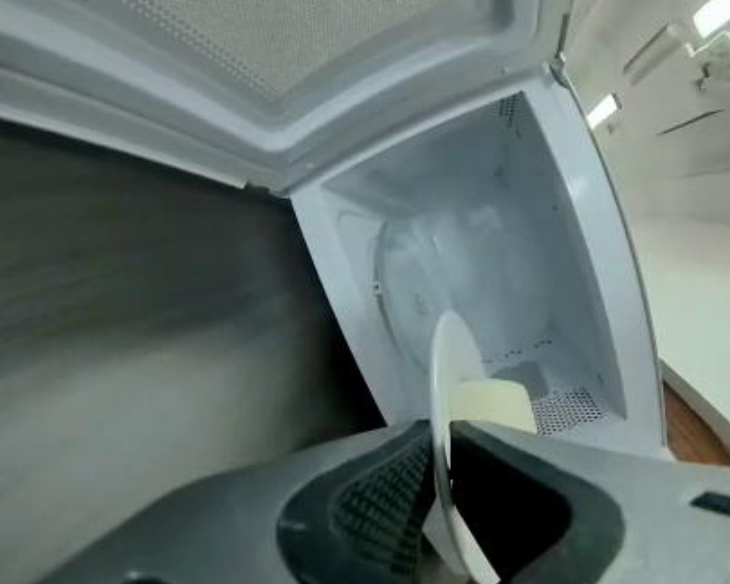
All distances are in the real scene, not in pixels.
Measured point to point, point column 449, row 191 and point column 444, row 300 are 178 mm apart.
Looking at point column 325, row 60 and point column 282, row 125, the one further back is point column 282, row 125.
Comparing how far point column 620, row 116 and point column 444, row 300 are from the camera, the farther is point column 620, row 116.
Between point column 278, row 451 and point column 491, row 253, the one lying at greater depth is point column 491, row 253.
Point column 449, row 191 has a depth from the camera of 407 mm.
